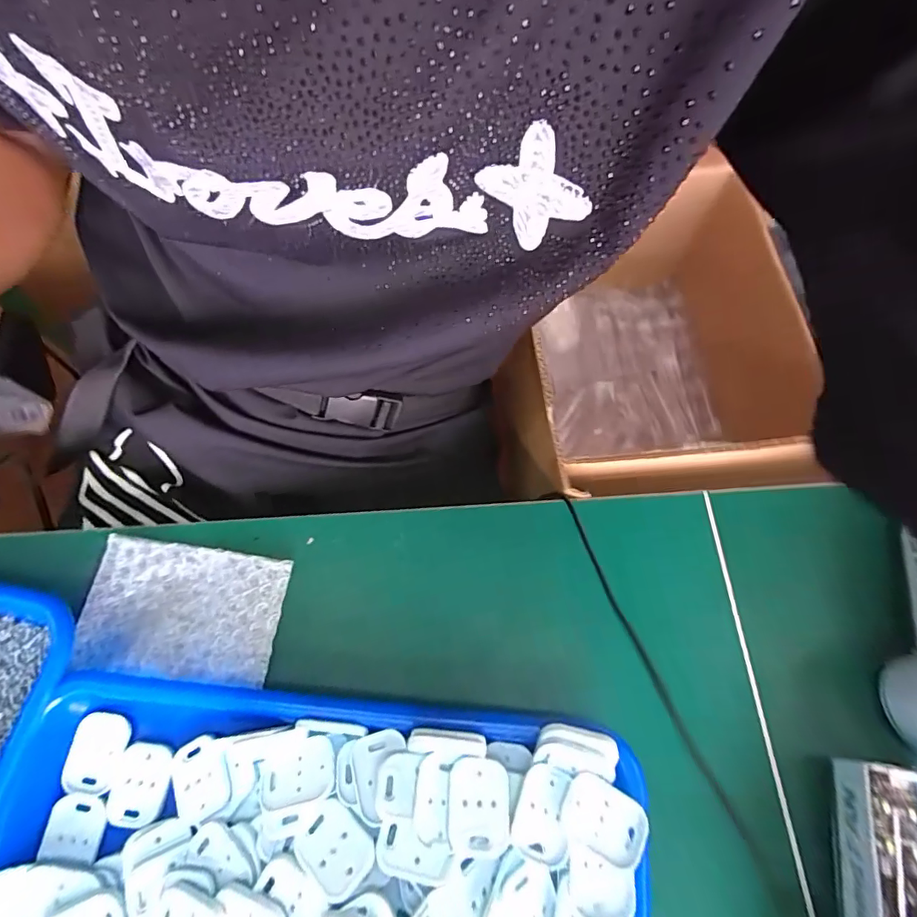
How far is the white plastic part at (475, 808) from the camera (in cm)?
24.5
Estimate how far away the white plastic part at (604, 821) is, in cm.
24.4
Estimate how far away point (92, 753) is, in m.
0.279
